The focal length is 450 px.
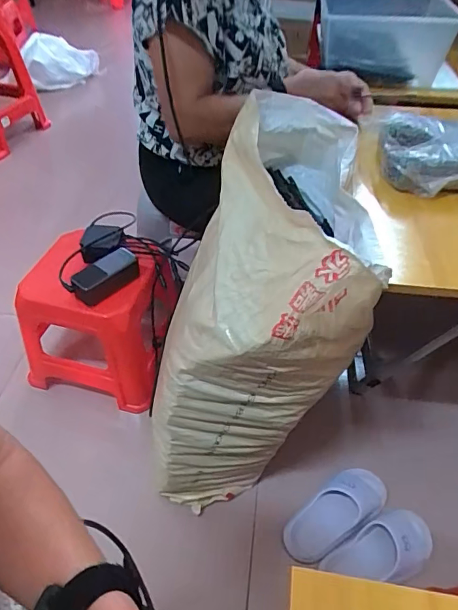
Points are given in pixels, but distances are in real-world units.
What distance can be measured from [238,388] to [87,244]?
466mm

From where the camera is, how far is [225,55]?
29.28 inches

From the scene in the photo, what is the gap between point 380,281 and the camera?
50.2cm

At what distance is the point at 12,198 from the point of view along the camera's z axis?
194.7cm

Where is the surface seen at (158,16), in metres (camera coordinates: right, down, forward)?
(-0.103, -0.421, 0.655)

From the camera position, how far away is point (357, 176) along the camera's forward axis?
0.935 meters

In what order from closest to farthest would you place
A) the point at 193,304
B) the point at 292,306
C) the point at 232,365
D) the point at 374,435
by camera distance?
the point at 292,306
the point at 232,365
the point at 193,304
the point at 374,435

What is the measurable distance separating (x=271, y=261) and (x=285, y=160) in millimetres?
382

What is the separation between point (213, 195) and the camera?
0.923 metres

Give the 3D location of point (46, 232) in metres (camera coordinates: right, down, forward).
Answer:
(-0.841, -0.333, 2.079)

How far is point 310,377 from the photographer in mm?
621

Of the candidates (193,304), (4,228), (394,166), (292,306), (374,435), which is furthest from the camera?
(4,228)

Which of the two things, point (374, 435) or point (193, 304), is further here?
point (374, 435)

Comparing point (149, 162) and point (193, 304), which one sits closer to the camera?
point (193, 304)

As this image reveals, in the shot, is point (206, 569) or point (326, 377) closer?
point (326, 377)

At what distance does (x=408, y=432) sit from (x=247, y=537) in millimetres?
493

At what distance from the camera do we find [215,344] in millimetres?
591

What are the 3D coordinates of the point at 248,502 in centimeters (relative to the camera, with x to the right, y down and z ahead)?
(3.8, 38.0, 87.3)

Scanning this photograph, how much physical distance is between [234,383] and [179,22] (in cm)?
52.5

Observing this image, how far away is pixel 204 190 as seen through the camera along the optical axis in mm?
911

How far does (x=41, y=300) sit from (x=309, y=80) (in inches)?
26.87

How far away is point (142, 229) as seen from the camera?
109.4cm

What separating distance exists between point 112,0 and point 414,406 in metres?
2.430
